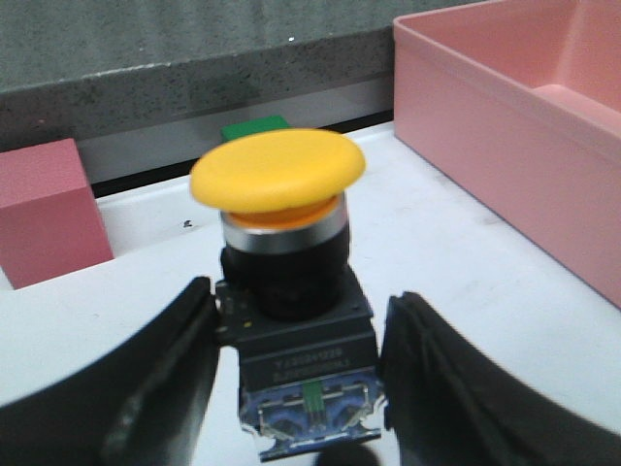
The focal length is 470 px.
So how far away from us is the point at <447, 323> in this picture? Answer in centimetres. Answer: about 9.6 centimetres
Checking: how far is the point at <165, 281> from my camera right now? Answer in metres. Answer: about 0.297 metres
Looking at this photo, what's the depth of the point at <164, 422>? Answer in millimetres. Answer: about 82 millimetres
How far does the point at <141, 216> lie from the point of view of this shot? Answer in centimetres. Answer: about 34.3 centimetres
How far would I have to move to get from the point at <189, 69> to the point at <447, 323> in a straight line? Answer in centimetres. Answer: about 28.8 centimetres
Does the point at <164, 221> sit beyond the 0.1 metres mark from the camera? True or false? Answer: true
